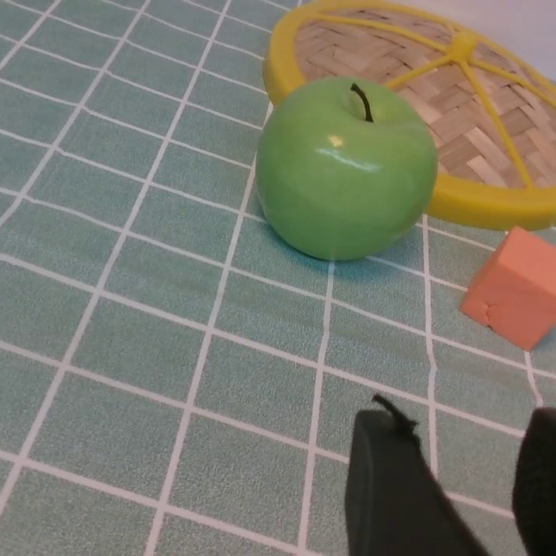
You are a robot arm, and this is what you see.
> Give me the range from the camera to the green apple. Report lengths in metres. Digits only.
0.284
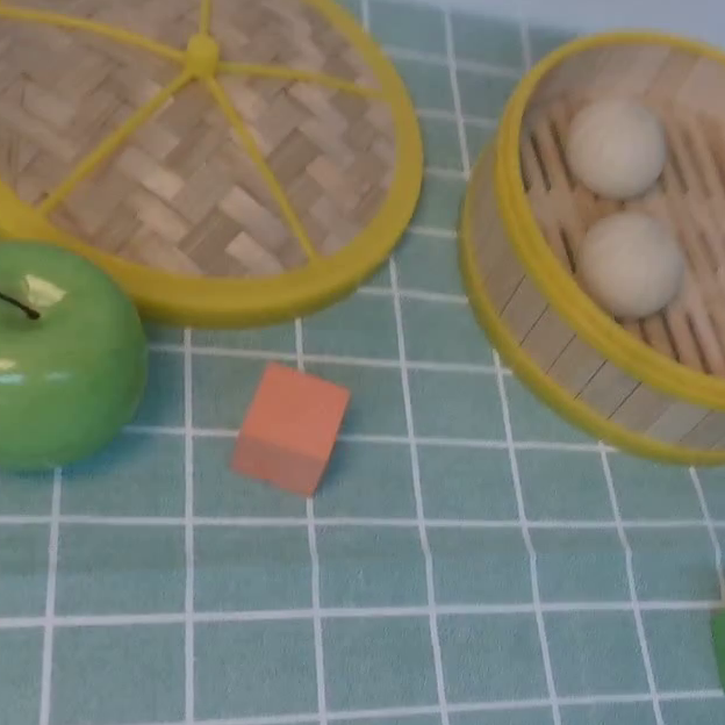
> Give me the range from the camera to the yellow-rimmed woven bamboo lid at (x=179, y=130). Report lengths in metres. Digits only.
0.457
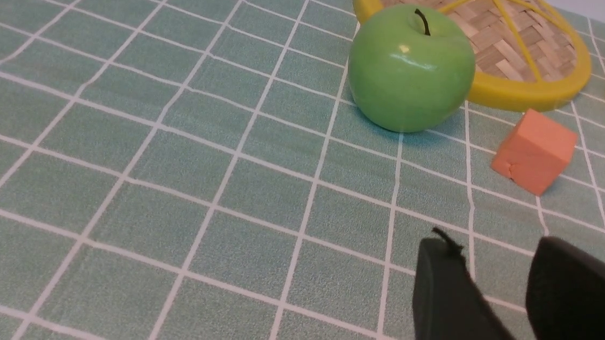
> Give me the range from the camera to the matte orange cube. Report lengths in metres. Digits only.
0.309
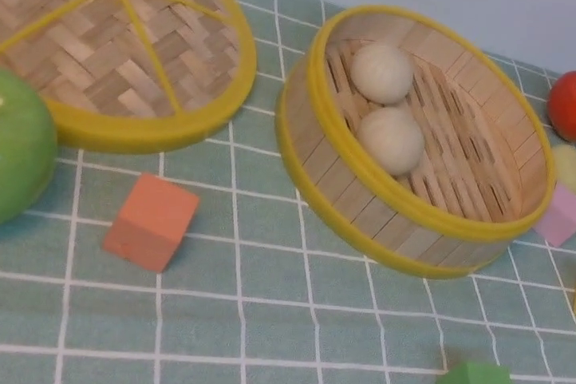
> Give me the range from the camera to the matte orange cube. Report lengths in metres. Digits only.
0.390
